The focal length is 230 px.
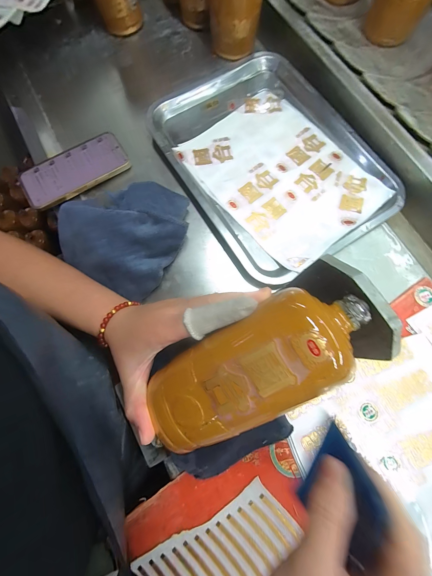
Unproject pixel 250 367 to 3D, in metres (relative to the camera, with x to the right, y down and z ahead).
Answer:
(0.024, 0.055, 0.158)

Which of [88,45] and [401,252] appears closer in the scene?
[401,252]

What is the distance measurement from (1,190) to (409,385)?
133.7 cm

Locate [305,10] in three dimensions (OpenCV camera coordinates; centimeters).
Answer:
(15.6, -48.4, 39.7)

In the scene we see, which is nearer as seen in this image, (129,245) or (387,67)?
(129,245)

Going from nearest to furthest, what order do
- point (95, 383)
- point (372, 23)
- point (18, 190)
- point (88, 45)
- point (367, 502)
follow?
point (367, 502) < point (95, 383) < point (372, 23) < point (88, 45) < point (18, 190)

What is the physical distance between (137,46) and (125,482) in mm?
755

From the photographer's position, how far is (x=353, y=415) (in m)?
0.266

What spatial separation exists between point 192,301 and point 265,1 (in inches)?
20.29

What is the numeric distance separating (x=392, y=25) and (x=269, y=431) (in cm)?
60.8

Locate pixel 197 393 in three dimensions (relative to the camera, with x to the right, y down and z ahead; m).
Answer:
(-0.014, 0.080, 0.172)

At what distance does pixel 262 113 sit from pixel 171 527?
581mm

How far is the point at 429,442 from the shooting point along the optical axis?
0.829 ft

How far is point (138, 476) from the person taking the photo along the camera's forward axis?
0.336 meters

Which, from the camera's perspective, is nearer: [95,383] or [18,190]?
[95,383]

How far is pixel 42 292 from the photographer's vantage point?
24.8 centimetres

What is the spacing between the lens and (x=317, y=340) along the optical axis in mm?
147

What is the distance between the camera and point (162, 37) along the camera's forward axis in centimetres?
44.0

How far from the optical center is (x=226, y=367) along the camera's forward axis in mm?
164

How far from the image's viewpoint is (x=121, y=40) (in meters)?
0.429

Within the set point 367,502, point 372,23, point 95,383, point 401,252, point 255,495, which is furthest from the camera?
point 372,23

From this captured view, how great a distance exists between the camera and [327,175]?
0.350 meters

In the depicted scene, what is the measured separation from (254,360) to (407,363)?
0.241 m
